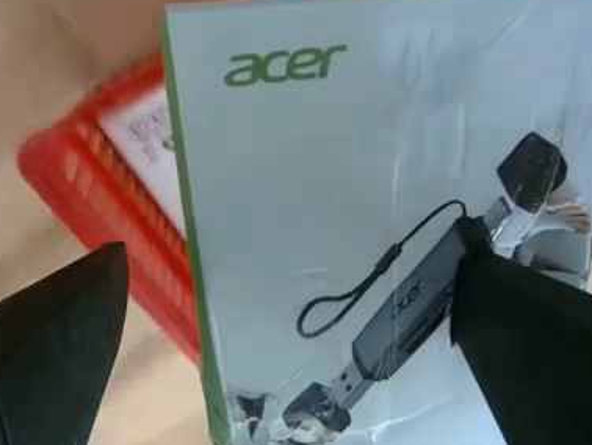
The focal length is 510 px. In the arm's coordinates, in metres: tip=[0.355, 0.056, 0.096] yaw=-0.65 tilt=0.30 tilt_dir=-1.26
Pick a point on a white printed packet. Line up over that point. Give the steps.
White printed packet: pixel (409, 201)
Spot straight below the gripper: (299, 269)
Offset right in the picture ≈ 0.017 m
Offset up in the picture ≈ 0.021 m
Picture right, in the arm's axes = (cos(yaw), sin(yaw)) = (cos(-0.65), sin(-0.65)) = (0.796, -0.605)
Picture up, in the arm's axes = (-sin(yaw), cos(yaw)) = (0.605, 0.796)
Move = offset right × picture right + offset up × picture up = 0.017 × (0.796, -0.605) + 0.021 × (0.605, 0.796) = (0.026, 0.006) m
Goal = tip + move = (0.355, 0.056) + (0.026, 0.006) = (0.381, 0.062) m
Length of the move = √(0.026² + 0.006²) = 0.027 m
Lined up before moving (within 0.02 m)? 0.027 ≥ 0.02, so no
